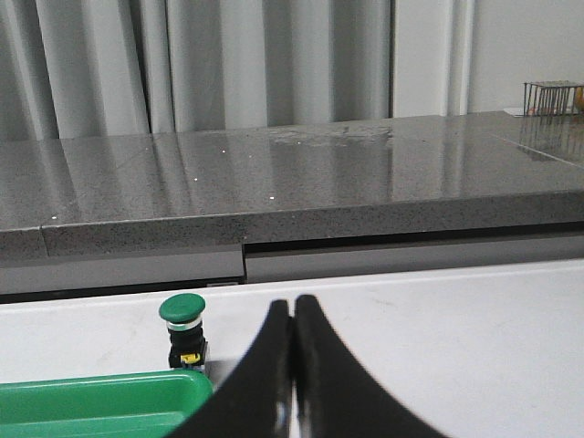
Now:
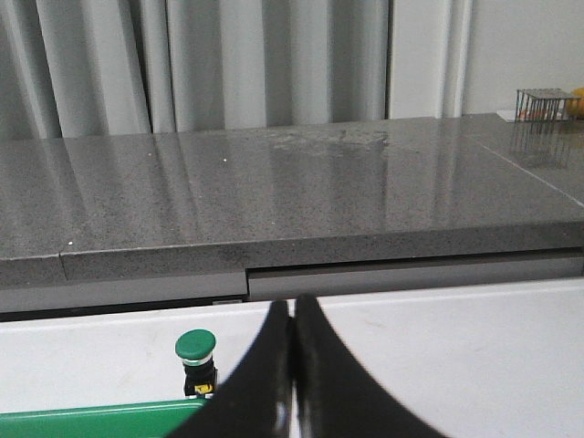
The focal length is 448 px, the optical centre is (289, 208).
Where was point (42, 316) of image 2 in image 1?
[22, 299]
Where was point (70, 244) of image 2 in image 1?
[54, 218]
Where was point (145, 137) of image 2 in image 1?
[143, 136]
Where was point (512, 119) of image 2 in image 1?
[520, 114]
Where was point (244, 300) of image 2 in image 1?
[240, 282]
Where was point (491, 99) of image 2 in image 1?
[497, 97]
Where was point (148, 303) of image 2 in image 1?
[136, 285]
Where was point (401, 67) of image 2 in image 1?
[405, 65]
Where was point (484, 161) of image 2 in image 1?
[495, 146]
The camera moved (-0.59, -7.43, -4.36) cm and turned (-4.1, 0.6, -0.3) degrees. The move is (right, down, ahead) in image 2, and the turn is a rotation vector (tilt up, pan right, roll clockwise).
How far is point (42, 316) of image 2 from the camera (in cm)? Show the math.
In image 1: (22, 299)
Lens distortion: small
Corrected for the turn = (22, 299) rotated by (4.1, -0.6, 0.3) degrees = (18, 265)
Shift in y = 265 - 316 = -51 px
Pixels from centre = 265 - 208 = 57 px
Depth = (focal length × move down - pixels from centre × move ahead) / shift = (448 × (-7.43) - 57 × (-4.36)) / (-51) = (-3328.64 - (-248.52)) / (-51) = -3080.12 / (-51) = 60.4 cm
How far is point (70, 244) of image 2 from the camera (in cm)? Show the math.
In image 1: (54, 218)
Lens distortion: small
Corrected for the turn = (54, 218) rotated by (4.1, -0.6, 0.3) degrees = (48, 185)
Shift in y = 185 - 244 = -59 px
Pixels from centre = 185 - 208 = -23 px
Depth = (focal length × move down - pixels from centre × move ahead) / shift = (448 × (-7.43) - (-23) × (-4.36)) / (-59) = (-3328.64 - 100.28) / (-59) = -3428.92 / (-59) = 58.1 cm
